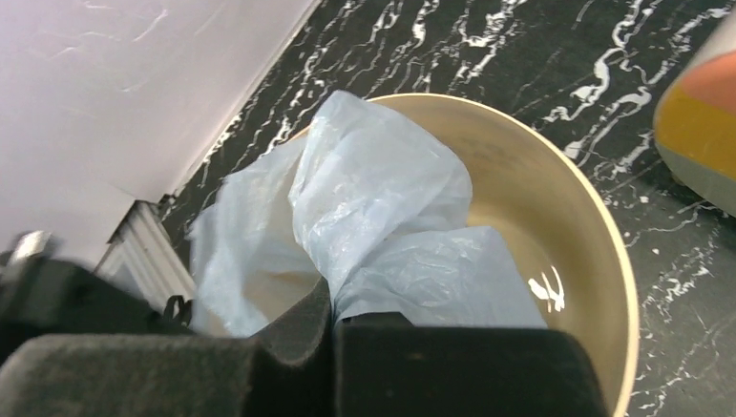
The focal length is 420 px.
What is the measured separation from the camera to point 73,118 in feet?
1.817

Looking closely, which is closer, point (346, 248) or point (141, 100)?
point (346, 248)

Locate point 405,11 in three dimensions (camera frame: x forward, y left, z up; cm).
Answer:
(54.6, -4.9, 25.7)

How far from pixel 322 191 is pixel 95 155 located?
0.617 metres

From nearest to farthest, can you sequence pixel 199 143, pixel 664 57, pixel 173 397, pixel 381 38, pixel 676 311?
pixel 173 397, pixel 676 311, pixel 664 57, pixel 381 38, pixel 199 143

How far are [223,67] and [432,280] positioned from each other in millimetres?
634

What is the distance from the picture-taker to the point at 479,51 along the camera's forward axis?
0.488m

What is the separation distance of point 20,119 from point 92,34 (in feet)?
0.459

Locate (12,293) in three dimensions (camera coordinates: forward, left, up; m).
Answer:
(0.128, 0.112, -0.027)

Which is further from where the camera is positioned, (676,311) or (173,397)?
(676,311)

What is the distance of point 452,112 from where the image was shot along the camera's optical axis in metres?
0.234

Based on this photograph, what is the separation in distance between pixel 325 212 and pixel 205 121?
2.047 ft

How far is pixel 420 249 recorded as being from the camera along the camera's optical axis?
12.2 centimetres

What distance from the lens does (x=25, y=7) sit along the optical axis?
452mm

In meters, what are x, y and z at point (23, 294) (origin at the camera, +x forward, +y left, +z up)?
(0.129, 0.109, -0.027)

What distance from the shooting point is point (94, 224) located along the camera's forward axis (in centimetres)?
67.6

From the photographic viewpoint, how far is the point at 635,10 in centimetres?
42.1

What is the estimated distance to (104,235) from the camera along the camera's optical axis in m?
0.703

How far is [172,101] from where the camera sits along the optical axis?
2.071 ft

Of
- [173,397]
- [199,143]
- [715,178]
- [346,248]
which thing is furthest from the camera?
[199,143]

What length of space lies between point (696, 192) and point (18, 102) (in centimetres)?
72.3

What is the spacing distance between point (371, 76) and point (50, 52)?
387 millimetres

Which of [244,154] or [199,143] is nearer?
[244,154]
